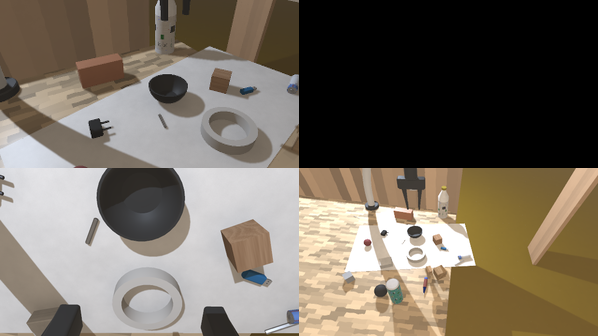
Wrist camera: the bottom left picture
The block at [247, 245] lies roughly 19.7 cm from the fingertips.
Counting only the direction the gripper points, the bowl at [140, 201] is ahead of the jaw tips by 19.1 cm.
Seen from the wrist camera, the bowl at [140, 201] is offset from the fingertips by 0.5 cm to the left.
